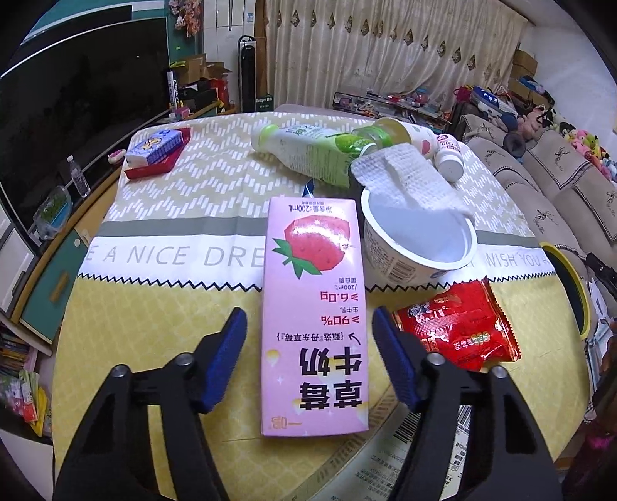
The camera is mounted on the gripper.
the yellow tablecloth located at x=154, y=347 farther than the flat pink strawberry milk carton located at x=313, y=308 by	2.5 cm
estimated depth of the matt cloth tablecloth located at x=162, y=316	14.2 cm
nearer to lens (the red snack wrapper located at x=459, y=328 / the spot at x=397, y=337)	the spot at x=397, y=337
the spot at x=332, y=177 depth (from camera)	22.3 cm
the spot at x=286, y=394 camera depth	8.8 cm
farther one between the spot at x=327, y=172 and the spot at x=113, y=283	the spot at x=327, y=172
